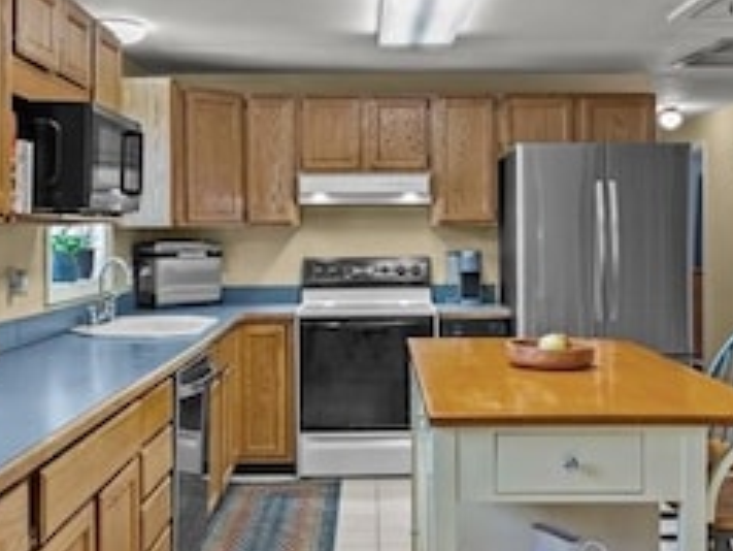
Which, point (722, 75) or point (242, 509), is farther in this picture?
point (722, 75)

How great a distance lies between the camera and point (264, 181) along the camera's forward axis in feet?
19.1

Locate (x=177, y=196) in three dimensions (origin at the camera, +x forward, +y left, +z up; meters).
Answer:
(5.44, 1.01, 0.43)

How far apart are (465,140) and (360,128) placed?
614 millimetres

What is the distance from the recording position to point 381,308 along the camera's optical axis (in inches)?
214

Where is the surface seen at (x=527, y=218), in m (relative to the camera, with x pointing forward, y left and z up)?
(5.28, -0.85, 0.30)

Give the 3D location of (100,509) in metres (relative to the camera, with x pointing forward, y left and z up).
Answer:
(2.63, 0.68, -0.59)

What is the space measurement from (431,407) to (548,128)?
377 cm

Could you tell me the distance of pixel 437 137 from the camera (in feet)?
19.1

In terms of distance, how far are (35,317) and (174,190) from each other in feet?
4.79

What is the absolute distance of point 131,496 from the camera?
9.76ft

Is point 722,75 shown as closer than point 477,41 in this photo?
No

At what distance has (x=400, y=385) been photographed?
538cm

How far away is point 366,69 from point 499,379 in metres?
3.51

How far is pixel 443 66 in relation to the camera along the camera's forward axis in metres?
5.86

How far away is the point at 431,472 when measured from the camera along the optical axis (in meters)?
2.40

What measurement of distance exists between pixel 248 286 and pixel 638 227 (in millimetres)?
2335

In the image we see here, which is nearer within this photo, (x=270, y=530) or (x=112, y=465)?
(x=112, y=465)

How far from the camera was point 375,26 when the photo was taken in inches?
184

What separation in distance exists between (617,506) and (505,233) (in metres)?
3.21

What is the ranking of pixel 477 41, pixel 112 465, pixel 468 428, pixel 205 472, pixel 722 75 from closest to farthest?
1. pixel 468 428
2. pixel 112 465
3. pixel 205 472
4. pixel 477 41
5. pixel 722 75

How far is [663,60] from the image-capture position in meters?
5.58

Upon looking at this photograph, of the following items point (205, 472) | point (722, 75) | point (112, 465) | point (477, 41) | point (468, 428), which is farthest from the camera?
point (722, 75)
